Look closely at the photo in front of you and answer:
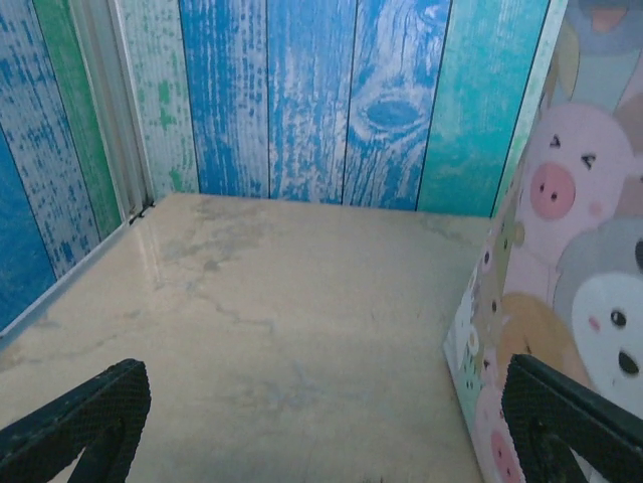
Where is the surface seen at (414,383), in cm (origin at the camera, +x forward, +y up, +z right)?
(26.5, -9.6, 6.2)

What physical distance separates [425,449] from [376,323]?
10.5cm

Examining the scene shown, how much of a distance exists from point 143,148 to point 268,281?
10.87 inches

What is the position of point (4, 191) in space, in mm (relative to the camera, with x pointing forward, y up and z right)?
(336, 44, -276)

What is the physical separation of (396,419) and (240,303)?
155mm

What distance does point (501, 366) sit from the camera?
0.182m

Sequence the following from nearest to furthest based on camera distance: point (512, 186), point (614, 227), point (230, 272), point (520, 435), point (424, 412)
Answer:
point (520, 435) < point (614, 227) < point (512, 186) < point (424, 412) < point (230, 272)

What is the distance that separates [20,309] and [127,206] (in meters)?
0.178

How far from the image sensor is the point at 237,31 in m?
0.425

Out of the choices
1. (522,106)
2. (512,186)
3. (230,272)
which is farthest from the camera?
(522,106)

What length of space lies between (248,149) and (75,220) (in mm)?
210

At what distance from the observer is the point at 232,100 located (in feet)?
1.515

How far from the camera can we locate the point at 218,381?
0.852ft

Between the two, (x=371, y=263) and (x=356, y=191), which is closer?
(x=371, y=263)

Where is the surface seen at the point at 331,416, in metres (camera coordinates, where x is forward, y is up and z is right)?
(0.241, -0.107, 0.005)

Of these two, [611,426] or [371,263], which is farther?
[371,263]

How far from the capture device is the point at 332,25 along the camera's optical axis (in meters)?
0.414

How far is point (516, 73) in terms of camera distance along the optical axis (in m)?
0.417

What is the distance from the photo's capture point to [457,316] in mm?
258

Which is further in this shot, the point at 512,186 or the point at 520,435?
the point at 512,186

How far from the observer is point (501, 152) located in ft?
1.504

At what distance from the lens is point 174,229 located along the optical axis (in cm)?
42.6

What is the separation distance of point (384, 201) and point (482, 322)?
314 mm
